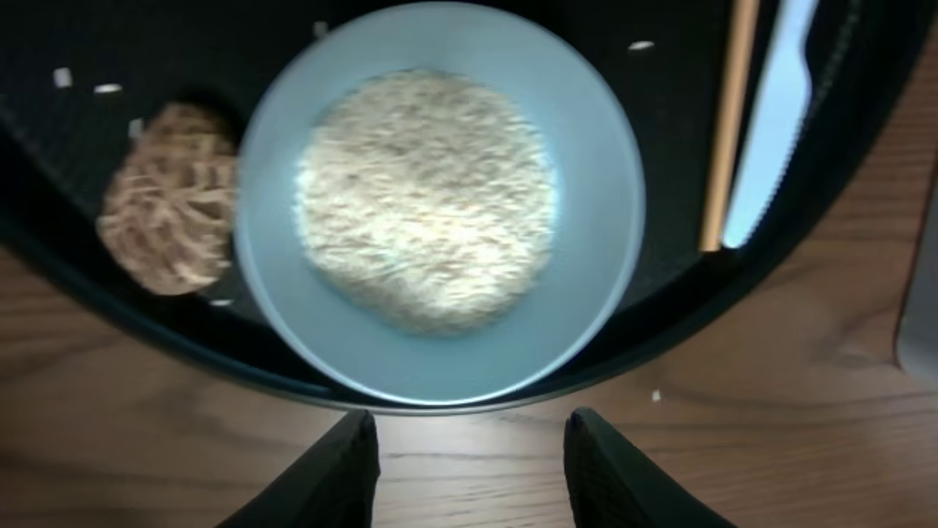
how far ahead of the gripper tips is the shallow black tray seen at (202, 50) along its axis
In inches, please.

4.1 inches

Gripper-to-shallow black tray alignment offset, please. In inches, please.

Left 3.6 inches and up 2.6 inches

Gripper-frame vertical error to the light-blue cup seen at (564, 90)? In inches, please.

Up 2.2 inches

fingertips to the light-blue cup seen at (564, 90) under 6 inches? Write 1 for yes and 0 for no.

1

